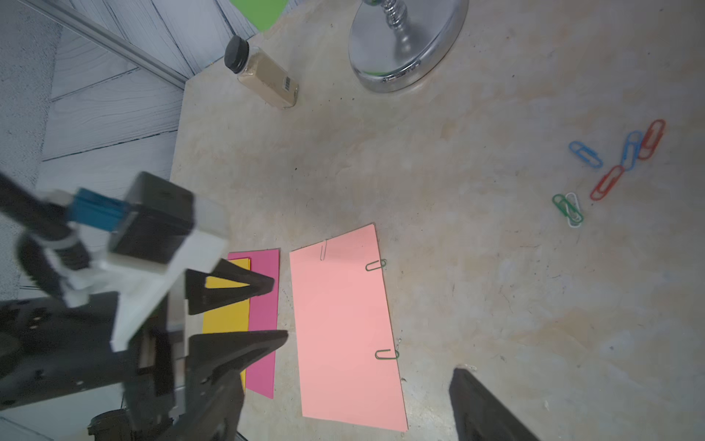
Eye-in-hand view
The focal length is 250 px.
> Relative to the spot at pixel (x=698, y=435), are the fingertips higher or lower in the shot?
In the shot, the fingertips appear higher than the spot at pixel (x=698, y=435).
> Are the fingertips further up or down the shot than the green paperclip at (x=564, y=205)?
The fingertips are further down in the shot.
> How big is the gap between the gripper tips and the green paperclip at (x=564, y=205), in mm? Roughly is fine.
That's about 220 millimeters.
